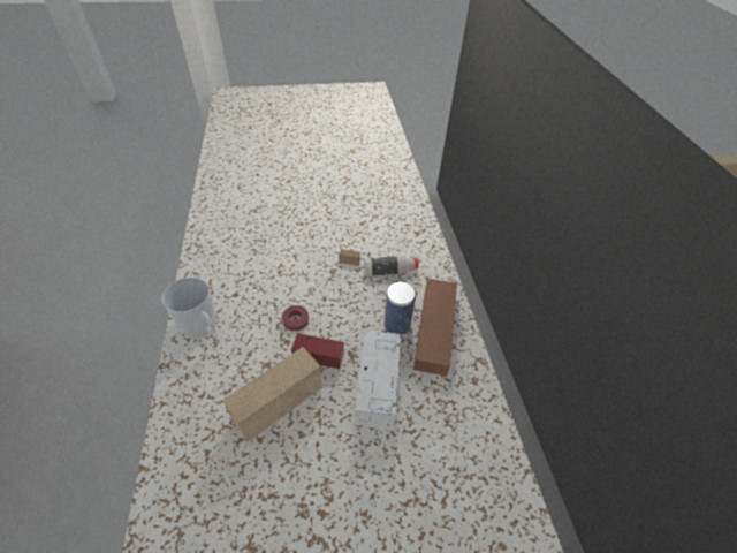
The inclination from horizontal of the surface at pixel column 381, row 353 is 0 deg.
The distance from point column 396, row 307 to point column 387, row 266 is 7.9 inches.
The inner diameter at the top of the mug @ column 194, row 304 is 3.8 inches.
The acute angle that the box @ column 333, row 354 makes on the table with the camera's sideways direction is 12 deg.
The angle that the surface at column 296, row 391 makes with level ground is 89 deg.
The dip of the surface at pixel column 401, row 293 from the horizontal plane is 0 deg.
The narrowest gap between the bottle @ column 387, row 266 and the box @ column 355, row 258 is 0.5 inches.
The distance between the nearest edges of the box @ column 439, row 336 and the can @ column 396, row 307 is 0.8 inches.
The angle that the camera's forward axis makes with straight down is 42 deg.
